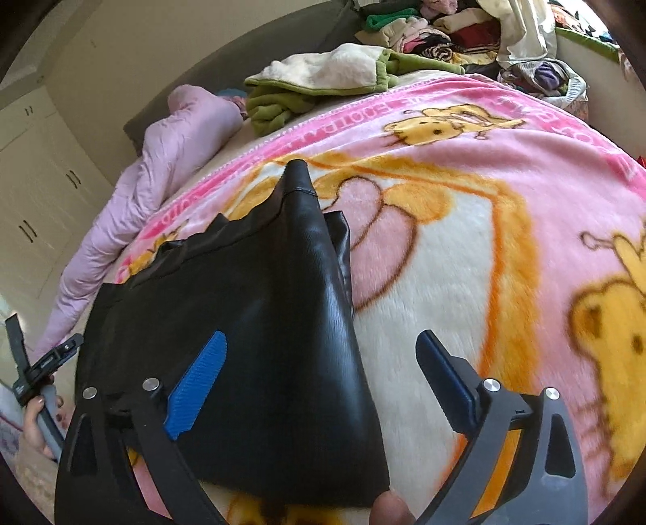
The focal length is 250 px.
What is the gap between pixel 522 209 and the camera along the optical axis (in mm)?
154

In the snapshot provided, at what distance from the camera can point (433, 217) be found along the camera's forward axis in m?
0.20

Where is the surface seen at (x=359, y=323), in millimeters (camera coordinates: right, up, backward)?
(26, -40, -165)

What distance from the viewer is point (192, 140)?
0.75 m

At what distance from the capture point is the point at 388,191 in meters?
0.24

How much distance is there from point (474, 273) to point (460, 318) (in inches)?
1.39

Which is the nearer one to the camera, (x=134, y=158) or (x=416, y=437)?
(x=416, y=437)

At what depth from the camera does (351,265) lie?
7.88 inches

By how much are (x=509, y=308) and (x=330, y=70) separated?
2.580 feet

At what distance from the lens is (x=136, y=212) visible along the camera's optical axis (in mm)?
664

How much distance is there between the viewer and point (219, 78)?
133.0cm

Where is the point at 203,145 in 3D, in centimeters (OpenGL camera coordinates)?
(-45.5, 45.9, -79.9)

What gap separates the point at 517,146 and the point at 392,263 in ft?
0.70

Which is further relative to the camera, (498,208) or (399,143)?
(399,143)

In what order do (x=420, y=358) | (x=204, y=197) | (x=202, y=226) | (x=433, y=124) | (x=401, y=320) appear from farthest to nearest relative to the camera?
(x=204, y=197), (x=202, y=226), (x=433, y=124), (x=401, y=320), (x=420, y=358)

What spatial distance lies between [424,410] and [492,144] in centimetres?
27.1

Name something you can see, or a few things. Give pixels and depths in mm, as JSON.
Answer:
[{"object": "blanket", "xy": [463, 250], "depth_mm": 162}]

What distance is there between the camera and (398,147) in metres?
0.29
